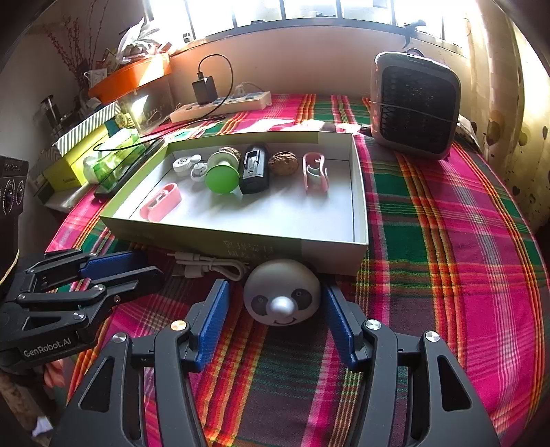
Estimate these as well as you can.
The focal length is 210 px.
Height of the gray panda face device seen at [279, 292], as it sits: 2.9 centimetres
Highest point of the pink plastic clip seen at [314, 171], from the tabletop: 2.0 centimetres
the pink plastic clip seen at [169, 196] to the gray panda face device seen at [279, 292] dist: 15.4 centimetres
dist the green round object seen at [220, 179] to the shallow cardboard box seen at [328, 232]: 11.1 centimetres
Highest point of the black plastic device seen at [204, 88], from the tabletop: 8.6 centimetres
